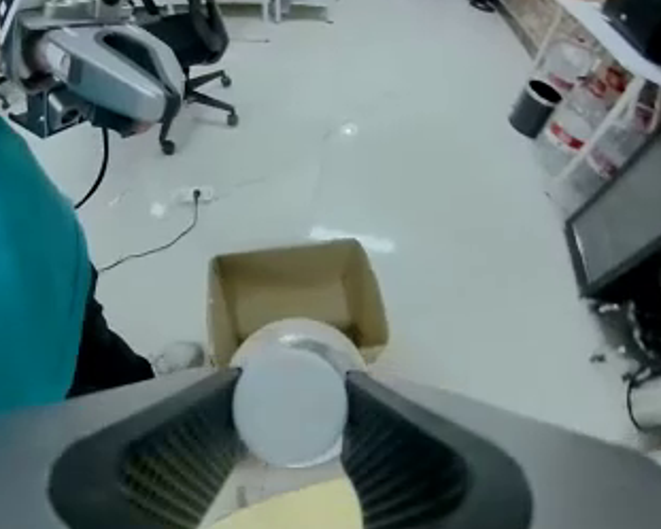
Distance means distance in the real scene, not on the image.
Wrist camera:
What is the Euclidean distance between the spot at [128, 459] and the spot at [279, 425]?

2 in.

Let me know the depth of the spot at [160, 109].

6 in.

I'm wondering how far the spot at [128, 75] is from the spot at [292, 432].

8 in.

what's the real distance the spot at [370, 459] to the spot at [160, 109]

8 in.

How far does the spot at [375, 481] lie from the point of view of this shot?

4 in.

